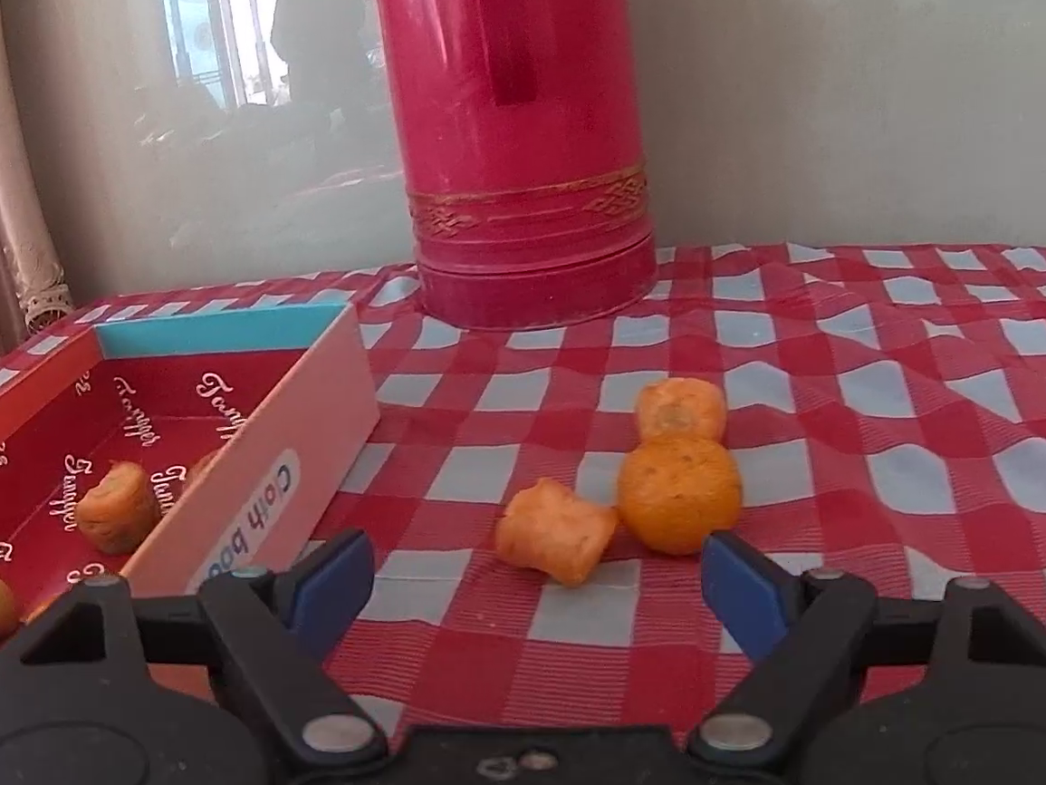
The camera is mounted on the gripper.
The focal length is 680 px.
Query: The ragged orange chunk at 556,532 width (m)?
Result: 0.032
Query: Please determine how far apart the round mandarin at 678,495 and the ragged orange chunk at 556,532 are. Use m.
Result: 0.036
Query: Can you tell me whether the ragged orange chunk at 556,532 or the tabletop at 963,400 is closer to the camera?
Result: ragged orange chunk
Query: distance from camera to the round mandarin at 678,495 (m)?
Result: 0.188
